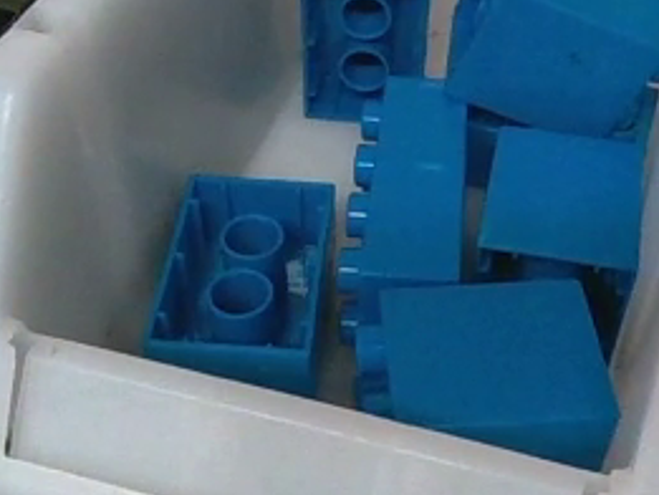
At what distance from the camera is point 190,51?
206mm

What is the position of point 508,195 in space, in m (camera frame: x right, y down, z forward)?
(0.037, -0.010, 0.200)

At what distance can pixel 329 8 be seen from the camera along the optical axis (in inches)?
9.81

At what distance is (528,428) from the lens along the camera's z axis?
0.163 m

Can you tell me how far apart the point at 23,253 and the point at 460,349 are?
0.244 feet

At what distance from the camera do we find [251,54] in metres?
0.239

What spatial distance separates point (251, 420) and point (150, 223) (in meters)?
0.063

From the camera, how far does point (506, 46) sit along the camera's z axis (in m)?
0.207

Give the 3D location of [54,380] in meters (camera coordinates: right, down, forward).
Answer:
(-0.043, 0.021, 0.157)

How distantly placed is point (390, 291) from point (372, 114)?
0.187 ft

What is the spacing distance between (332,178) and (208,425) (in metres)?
0.112

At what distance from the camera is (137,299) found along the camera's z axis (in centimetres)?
20.1

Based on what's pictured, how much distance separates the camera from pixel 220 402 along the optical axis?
15.2 cm

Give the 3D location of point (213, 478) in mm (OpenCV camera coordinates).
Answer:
(-18, 36, 152)

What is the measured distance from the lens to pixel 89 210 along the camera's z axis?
0.581 feet

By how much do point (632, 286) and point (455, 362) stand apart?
0.136 feet

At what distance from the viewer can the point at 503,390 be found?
0.167 m
